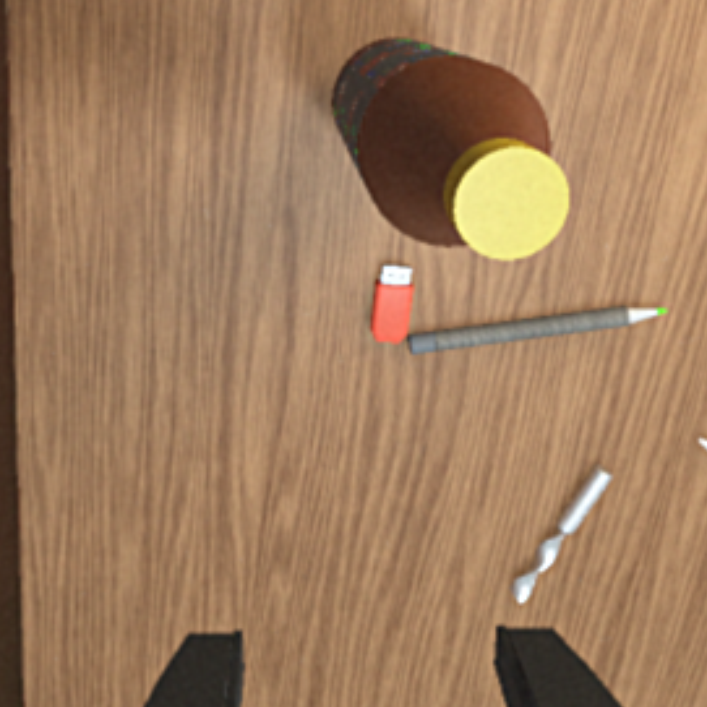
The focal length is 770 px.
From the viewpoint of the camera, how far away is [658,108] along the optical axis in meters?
0.396

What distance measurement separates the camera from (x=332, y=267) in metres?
0.417

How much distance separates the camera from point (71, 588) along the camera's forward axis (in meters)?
0.494

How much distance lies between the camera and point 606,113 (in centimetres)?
39.5

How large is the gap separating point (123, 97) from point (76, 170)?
46 mm

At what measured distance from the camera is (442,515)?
496 millimetres

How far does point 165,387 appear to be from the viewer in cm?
43.9

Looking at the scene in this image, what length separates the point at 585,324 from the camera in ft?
1.426

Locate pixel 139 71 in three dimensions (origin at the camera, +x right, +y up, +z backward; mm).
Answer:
(-106, 140, -361)

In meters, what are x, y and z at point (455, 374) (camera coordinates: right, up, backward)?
(0.058, -0.011, -0.454)

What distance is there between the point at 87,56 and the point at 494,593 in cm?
41.0

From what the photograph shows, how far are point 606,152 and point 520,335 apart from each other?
10.8 cm

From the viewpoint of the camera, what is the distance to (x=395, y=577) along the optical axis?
514mm
